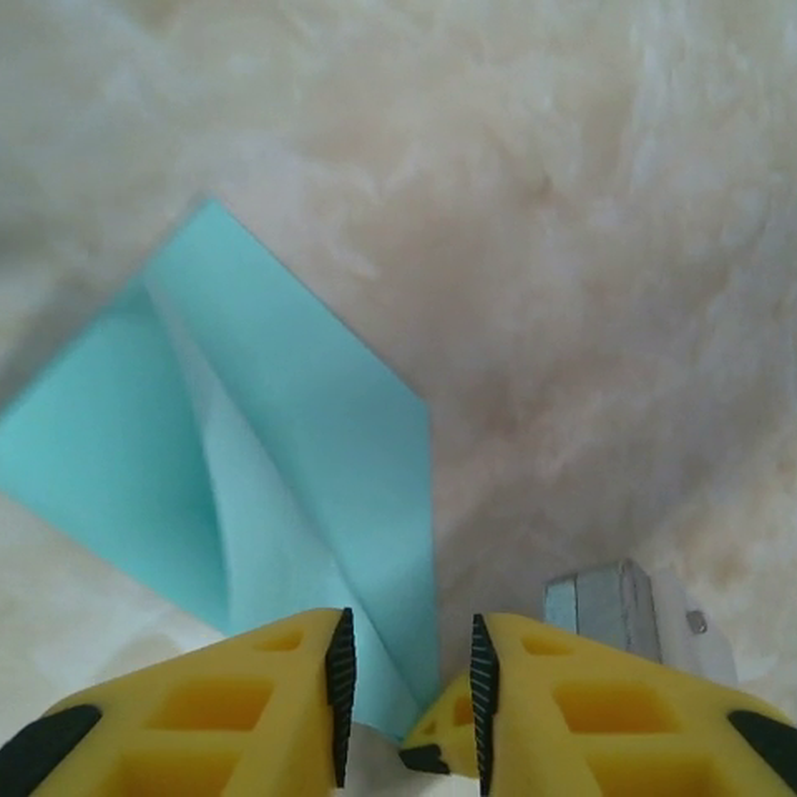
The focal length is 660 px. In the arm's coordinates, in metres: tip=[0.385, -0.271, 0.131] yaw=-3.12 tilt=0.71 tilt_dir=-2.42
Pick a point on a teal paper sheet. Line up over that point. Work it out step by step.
Teal paper sheet: at (218, 440)
Going straight down, the gripper lands at: (201, 515)
Offset right in the picture ≈ 0.005 m
Offset up in the picture ≈ 0.022 m
Picture right, in the arm's axes = (cos(yaw), sin(yaw)) = (cos(-3.12), sin(-3.12)) = (-1.000, -0.022)
Picture up, in the arm's axes = (-sin(yaw), cos(yaw)) = (0.022, -1.000)
Move = offset right × picture right + offset up × picture up = 0.005 × (-1.000, -0.022) + 0.022 × (0.022, -1.000) = (-0.005, -0.022) m
Goal = tip + move = (0.385, -0.271) + (-0.005, -0.022) = (0.380, -0.293) m
Length of the move = √((-0.005)² + (-0.022)²) = 0.023 m
Lined up before the move (within 0.02 m)? 0.023 ≥ 0.02, so no
